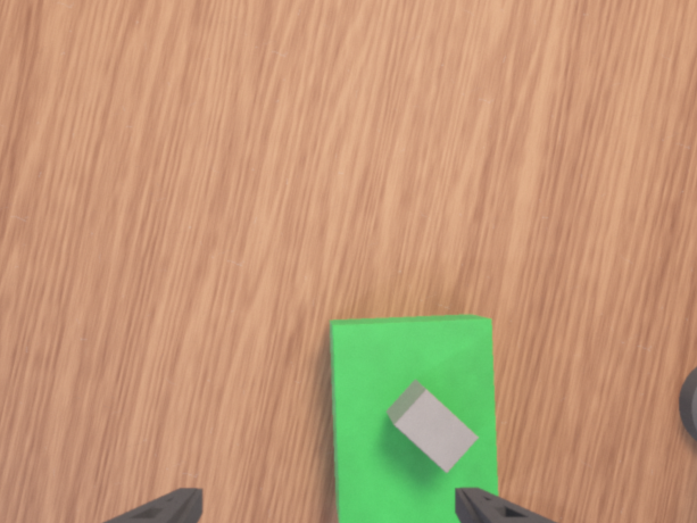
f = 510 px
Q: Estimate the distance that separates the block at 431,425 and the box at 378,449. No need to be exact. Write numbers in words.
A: six centimetres
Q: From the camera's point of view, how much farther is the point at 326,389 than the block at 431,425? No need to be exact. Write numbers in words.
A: nine centimetres
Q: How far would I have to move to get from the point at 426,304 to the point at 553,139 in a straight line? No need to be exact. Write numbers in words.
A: twenty centimetres
